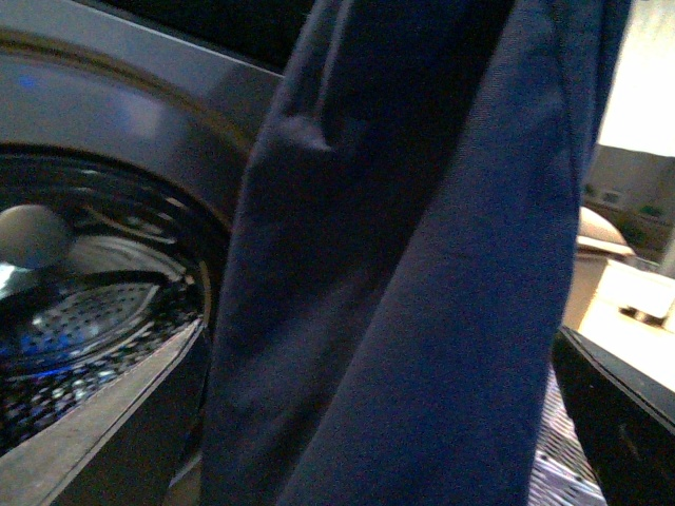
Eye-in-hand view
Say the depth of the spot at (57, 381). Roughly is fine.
66 centimetres.
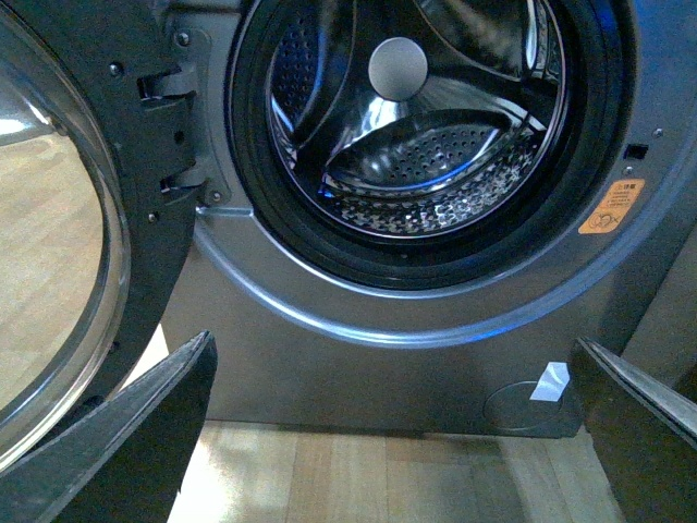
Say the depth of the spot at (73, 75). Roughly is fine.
29 centimetres.
